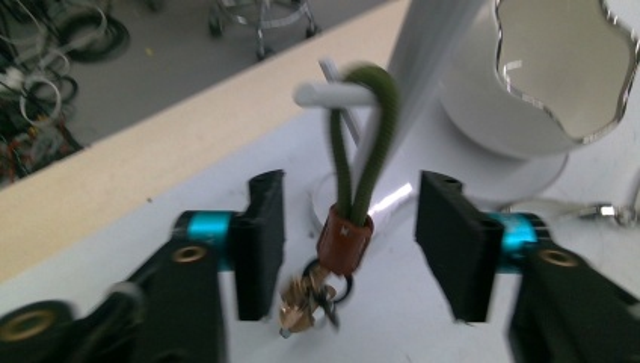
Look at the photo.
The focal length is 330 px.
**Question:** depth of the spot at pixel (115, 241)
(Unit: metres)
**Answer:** That's 0.224 metres.

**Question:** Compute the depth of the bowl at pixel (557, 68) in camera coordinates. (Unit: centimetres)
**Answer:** It's roughly 26.6 centimetres from the lens.

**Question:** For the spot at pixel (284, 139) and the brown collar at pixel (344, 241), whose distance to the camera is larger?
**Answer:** The farther one is the spot at pixel (284, 139).

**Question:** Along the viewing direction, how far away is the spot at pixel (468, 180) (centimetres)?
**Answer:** 25.3 centimetres or so.

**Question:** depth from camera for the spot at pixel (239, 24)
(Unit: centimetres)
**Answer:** The spot at pixel (239, 24) sits about 120.7 centimetres away.

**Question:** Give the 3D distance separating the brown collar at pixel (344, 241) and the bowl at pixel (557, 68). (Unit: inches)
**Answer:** I'd say 10.2 inches.

